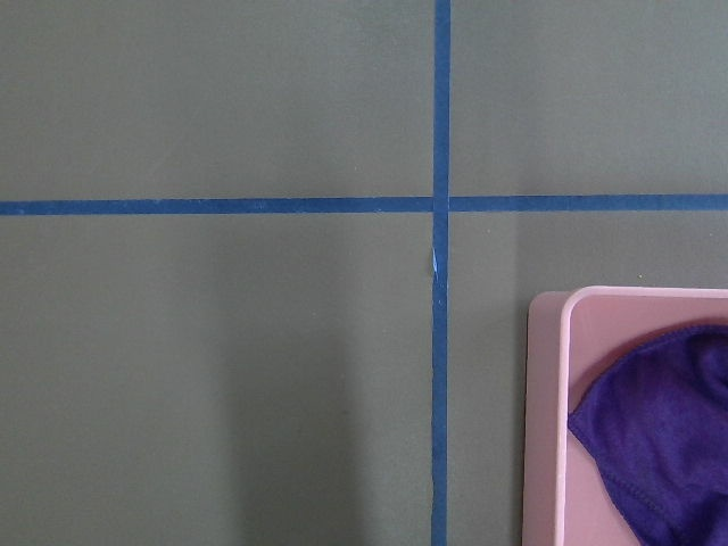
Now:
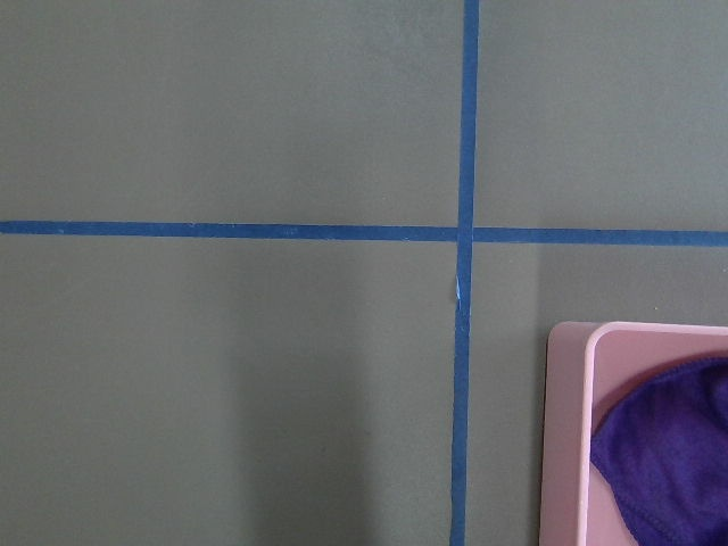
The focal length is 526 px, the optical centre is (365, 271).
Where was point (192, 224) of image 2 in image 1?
[157, 201]
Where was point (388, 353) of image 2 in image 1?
[364, 329]
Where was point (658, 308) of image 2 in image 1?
[642, 276]
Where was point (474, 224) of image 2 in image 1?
[450, 193]
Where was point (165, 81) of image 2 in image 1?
[123, 51]
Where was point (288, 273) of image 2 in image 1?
[258, 249]
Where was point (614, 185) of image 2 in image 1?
[595, 149]
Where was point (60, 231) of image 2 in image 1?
[21, 211]
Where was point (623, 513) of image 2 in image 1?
[609, 487]
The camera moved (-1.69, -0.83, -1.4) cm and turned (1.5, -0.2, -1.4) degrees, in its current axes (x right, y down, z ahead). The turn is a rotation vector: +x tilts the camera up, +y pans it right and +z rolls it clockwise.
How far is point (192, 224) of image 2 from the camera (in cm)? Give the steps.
Same point in image 1: (157, 201)
Lens distortion: small
Without the rotation = (157, 201) rotated by (-1.5, 0.2, 1.4) degrees = (161, 210)
Shift in x = 161 - 192 = -31 px
Pixels from centre = 161 - 365 = -204 px
Depth = (focal length * move right - pixels from centre * move ahead) / shift = (526 * (-1.69) - (-204) * (-1.4)) / (-31) = (-888.94 - 285.6) / (-31) = -1174.54 / (-31) = 37.9 cm
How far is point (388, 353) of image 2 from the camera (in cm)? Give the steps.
Same point in image 1: (364, 329)
Lens distortion: small
Without the rotation = (364, 329) rotated by (-1.5, 0.2, 1.4) degrees = (364, 343)
Shift in x = 364 - 388 = -24 px
Pixels from centre = 364 - 365 = -1 px
Depth = (focal length * move right - pixels from centre * move ahead) / shift = (526 * (-1.69) - (-1) * (-1.4)) / (-24) = (-888.94 - 1.4) / (-24) = -890.34 / (-24) = 37.1 cm
